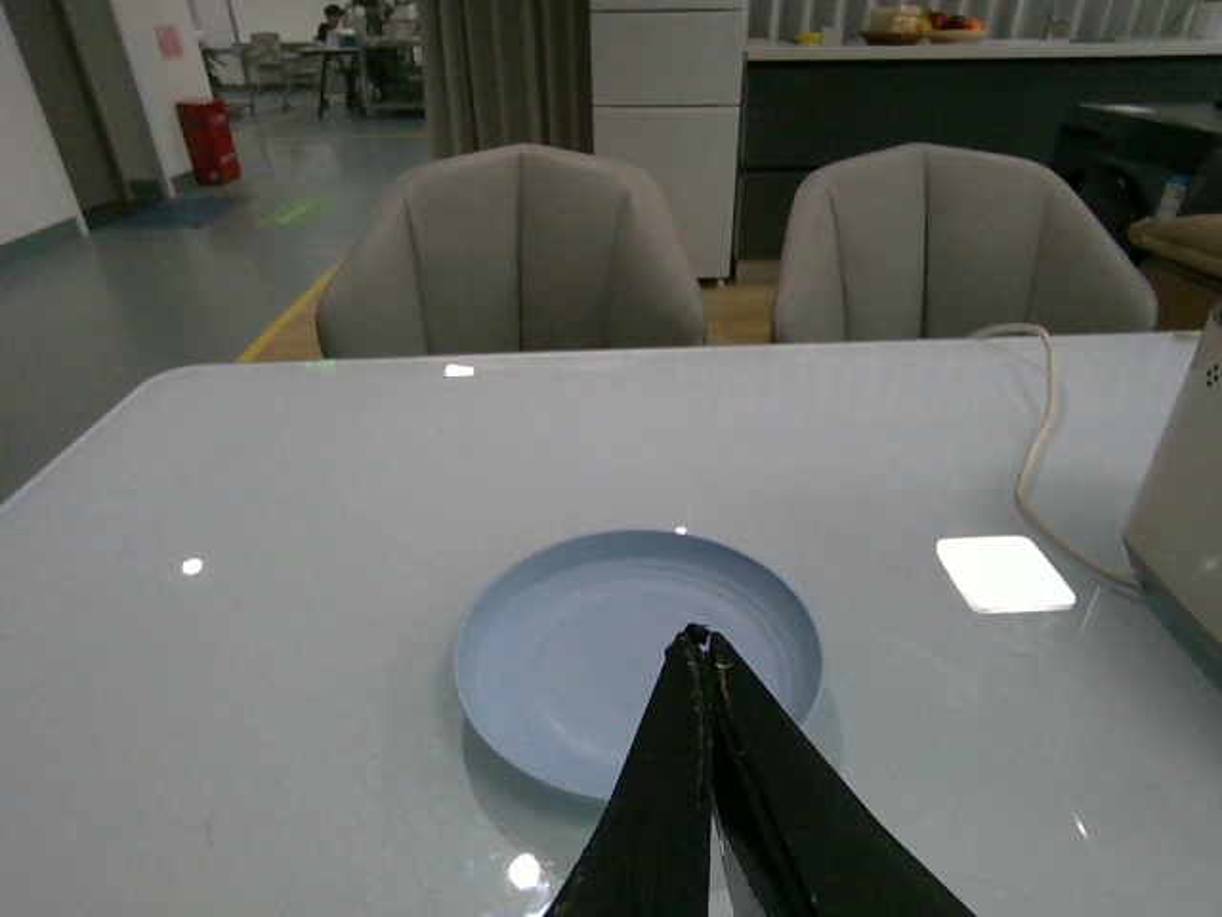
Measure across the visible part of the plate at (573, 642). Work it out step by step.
Actual span ≈ 19.8 cm
Edges: (467, 716), (789, 590)
Span in the image = sqrt((789 - 467)^2 + (716 - 590)^2) = 346 px
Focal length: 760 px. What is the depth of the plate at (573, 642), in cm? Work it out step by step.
Depth = focal length * actual span / span in the image = 760 * 19.8 / 346 = 43.5 cm
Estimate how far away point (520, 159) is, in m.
0.992
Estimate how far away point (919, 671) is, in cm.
42.8
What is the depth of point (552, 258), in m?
0.986
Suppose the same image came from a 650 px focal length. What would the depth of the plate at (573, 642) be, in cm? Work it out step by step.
Depth = focal length * actual span / span in the image = 650 * 19.8 / 346 = 37.2 cm
